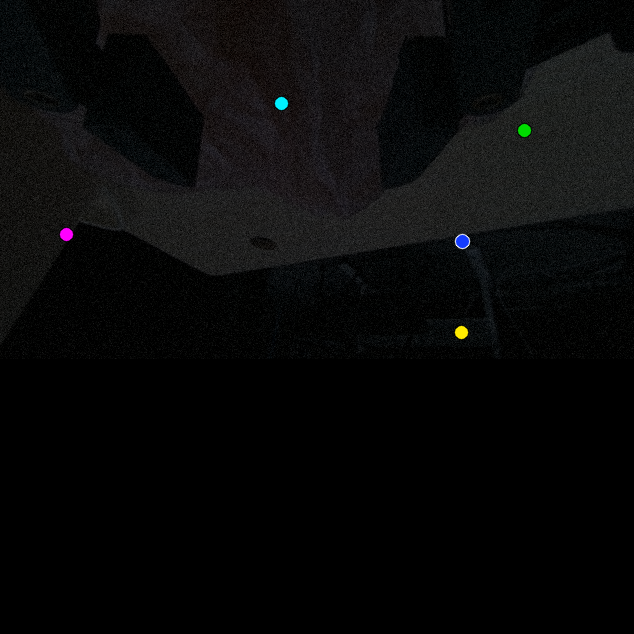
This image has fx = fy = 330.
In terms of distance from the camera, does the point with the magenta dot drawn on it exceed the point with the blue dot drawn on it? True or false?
False
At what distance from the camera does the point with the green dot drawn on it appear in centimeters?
31.4
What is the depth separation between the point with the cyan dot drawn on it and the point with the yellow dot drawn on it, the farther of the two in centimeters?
153.9
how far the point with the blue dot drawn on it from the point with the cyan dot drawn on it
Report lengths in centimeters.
166.0
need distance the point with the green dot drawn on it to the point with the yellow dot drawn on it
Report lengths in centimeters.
179.4
